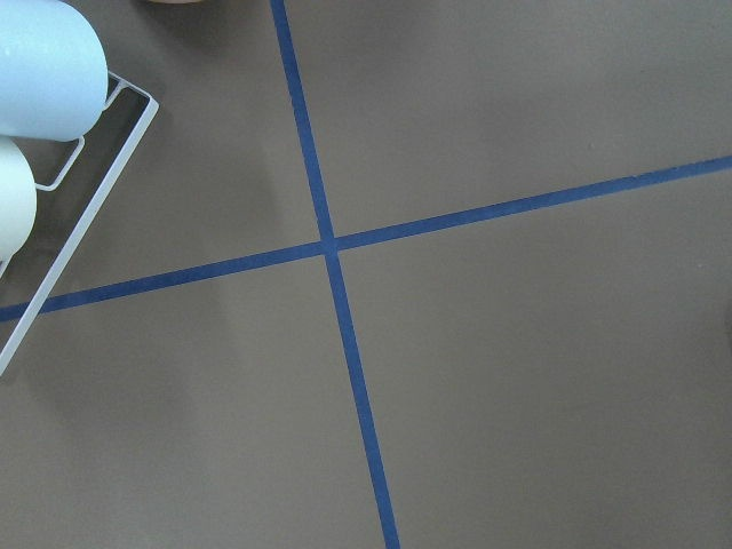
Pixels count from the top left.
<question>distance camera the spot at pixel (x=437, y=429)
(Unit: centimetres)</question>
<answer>38.1 cm</answer>
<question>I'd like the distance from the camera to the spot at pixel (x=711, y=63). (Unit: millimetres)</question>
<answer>401 mm</answer>
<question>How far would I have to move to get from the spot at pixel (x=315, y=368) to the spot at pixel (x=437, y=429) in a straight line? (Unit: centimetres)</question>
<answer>9.8 cm</answer>
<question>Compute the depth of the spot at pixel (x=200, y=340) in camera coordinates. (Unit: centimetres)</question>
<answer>37.6 cm</answer>
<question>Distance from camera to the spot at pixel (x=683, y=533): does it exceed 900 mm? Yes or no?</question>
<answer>No</answer>
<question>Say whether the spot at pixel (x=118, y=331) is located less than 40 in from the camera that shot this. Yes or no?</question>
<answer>Yes</answer>
